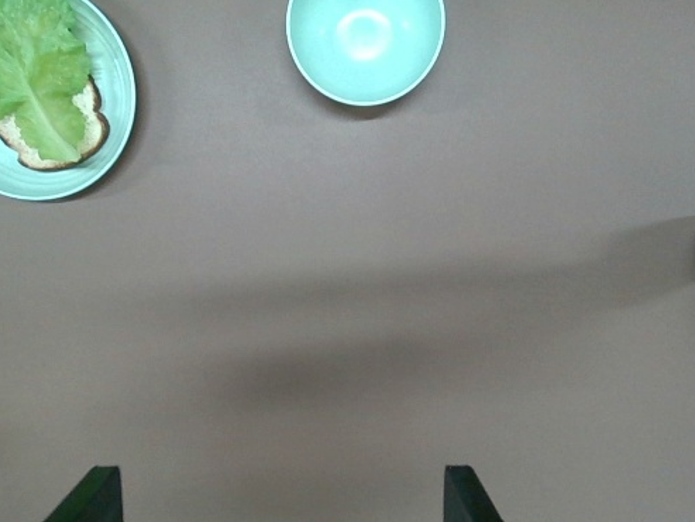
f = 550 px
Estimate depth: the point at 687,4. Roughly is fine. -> 53 cm, roughly.
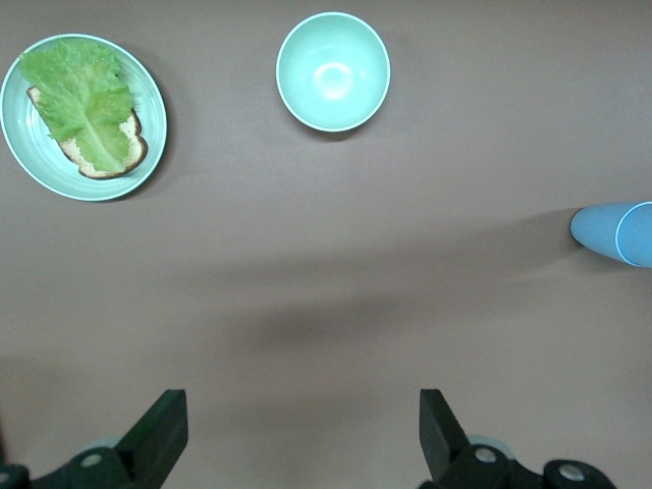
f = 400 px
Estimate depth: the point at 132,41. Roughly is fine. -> 50 cm, roughly.
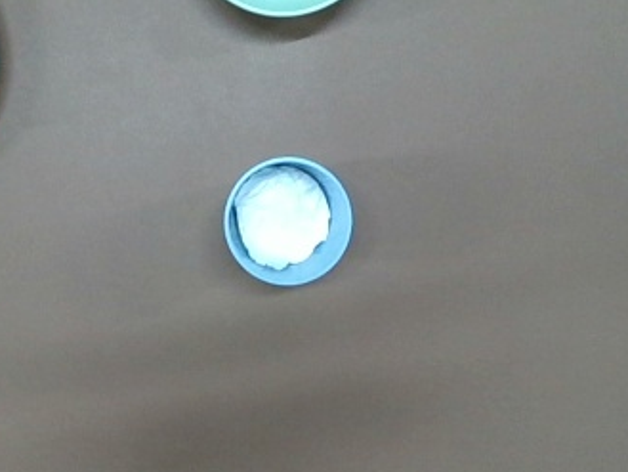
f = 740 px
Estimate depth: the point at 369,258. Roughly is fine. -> 57 cm, roughly.
